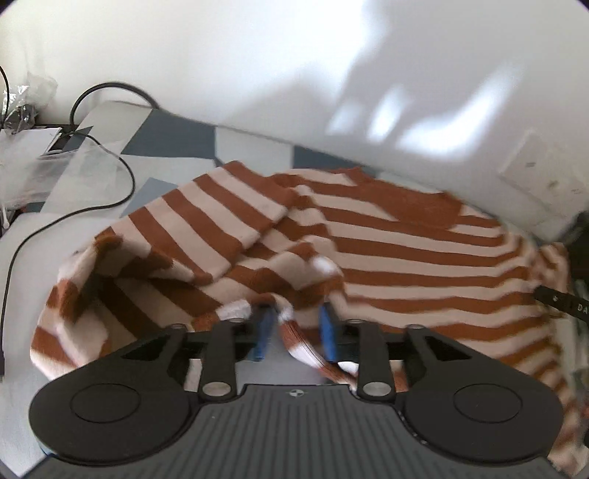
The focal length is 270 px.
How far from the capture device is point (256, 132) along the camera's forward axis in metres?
0.307

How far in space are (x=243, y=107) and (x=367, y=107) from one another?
14.2 centimetres

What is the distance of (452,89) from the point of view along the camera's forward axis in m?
0.241

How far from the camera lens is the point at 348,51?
22.9 cm

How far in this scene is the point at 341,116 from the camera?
28.9cm

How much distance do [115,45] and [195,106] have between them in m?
0.142

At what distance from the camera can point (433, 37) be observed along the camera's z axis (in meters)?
0.199

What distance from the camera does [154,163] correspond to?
0.753 ft

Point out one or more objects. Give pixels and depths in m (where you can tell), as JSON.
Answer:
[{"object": "black cable", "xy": [110, 205]}, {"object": "wall", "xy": [258, 66], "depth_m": 0.248}, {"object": "sweater", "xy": [387, 236]}]

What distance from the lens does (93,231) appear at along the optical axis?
0.175m

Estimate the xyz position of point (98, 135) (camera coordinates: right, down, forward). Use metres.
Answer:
(-0.221, -0.123, 0.230)

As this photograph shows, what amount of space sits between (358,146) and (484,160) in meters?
0.189

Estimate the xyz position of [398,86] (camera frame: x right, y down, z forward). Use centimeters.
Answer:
(11.4, -17.6, 25.2)

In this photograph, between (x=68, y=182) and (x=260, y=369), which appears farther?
(x=68, y=182)

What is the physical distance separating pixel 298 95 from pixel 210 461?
0.314 m

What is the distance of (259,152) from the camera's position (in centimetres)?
26.7

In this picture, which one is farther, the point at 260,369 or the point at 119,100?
the point at 119,100

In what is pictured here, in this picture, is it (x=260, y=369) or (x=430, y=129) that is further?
(x=430, y=129)
